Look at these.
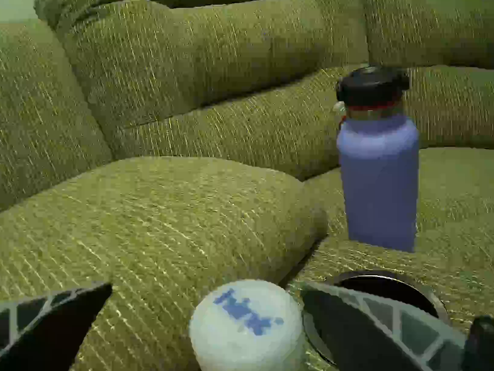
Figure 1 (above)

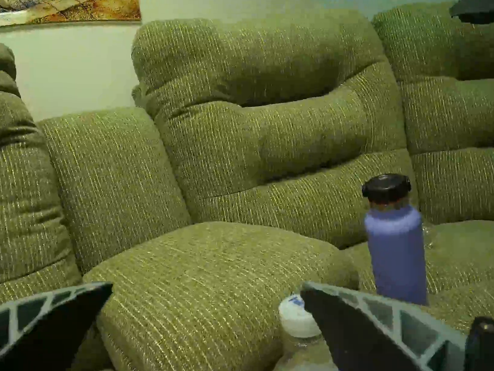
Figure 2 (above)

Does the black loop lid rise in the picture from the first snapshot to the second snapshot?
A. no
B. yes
A.
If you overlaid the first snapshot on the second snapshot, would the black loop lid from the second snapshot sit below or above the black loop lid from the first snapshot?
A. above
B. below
B.
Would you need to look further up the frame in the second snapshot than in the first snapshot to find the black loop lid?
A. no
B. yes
A.
